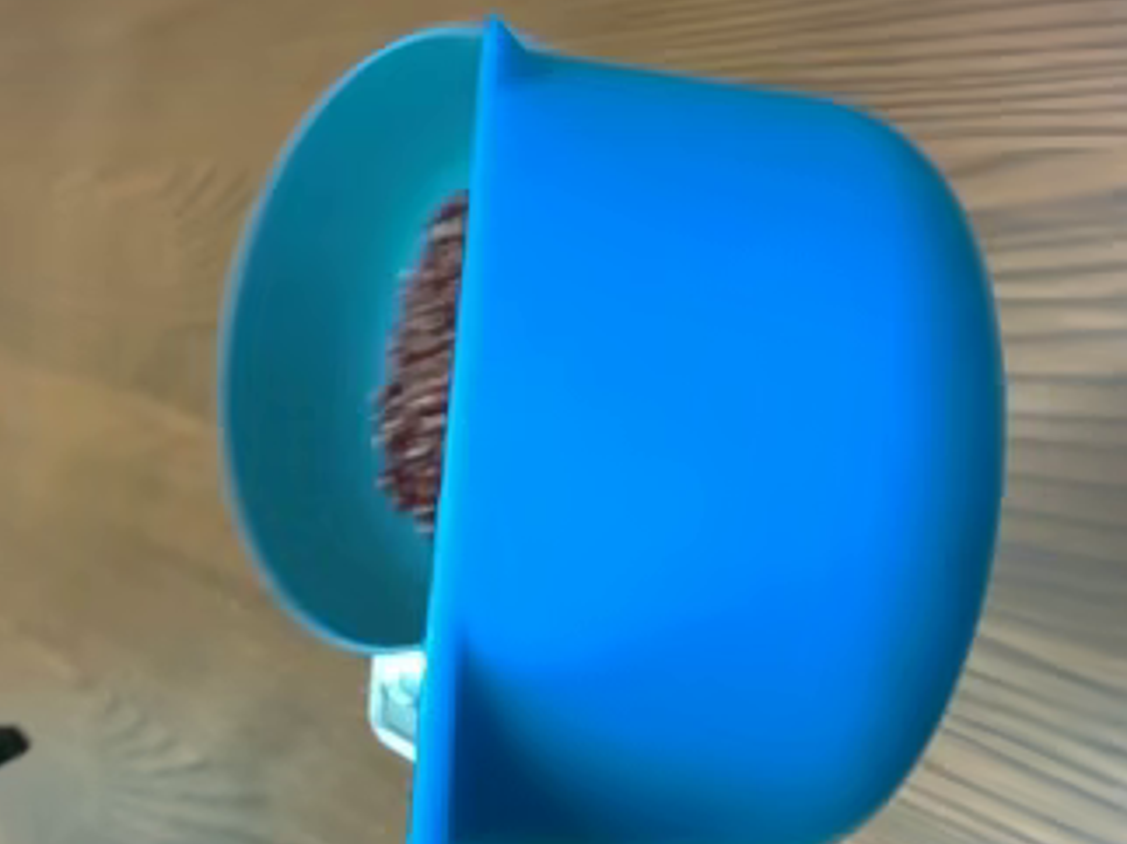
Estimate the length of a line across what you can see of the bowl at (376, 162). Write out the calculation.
Real size: about 16.0 cm
Edges: (308, 623), (363, 65)
Size in pixels = sqrt((363 - 308)^2 + (623 - 65)^2) = 561 px
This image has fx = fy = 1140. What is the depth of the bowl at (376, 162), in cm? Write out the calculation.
Depth = focal length * real size / size in pixels = 1140 * 16.0 / 561 = 32.5 cm
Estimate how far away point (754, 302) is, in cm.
9.8
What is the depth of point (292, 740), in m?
0.50
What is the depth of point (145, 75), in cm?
62.3
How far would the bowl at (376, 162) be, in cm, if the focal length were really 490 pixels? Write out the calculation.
Depth = focal length * real size / size in pixels = 490 * 16.0 / 561 = 14.0 cm
